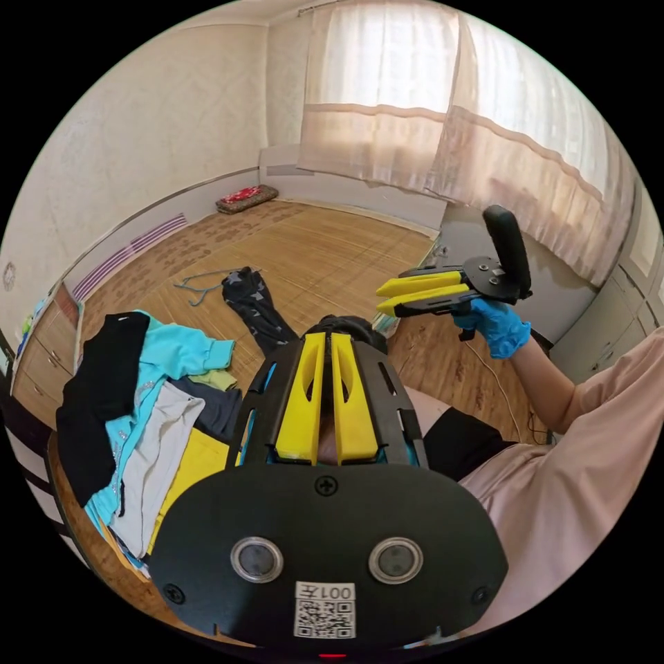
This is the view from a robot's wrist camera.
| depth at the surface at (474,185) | 0.80 metres |
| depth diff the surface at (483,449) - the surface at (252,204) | -1.15 metres |
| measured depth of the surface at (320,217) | 1.18 metres |
